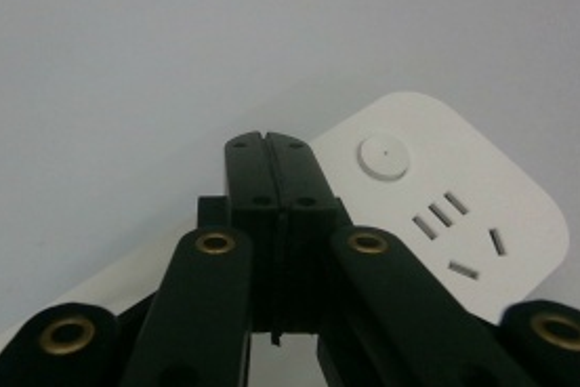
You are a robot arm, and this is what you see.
grip width for the round button at (383, 158): 1.5 cm
